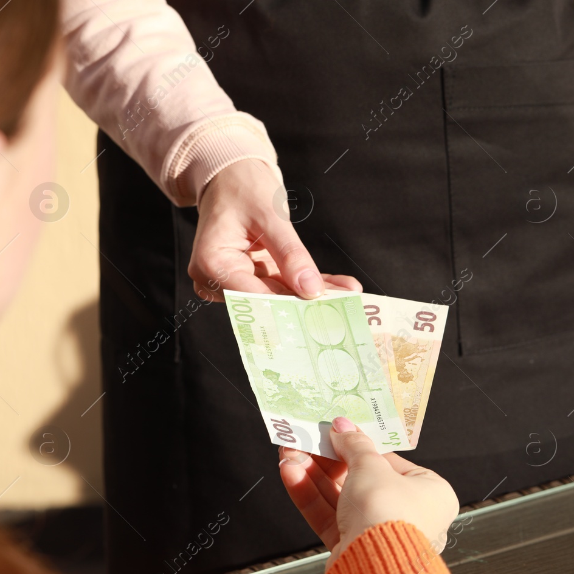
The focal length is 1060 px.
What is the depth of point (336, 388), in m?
0.674
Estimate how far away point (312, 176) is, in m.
0.730
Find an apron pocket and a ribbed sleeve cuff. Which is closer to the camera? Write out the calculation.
Apron pocket: at (524, 204), depth ≈ 76.1 cm
Ribbed sleeve cuff: at (214, 155), depth ≈ 68.1 cm
Compare the depths: 68.1 < 76.1
Closer: ribbed sleeve cuff
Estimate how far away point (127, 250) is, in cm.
78.8
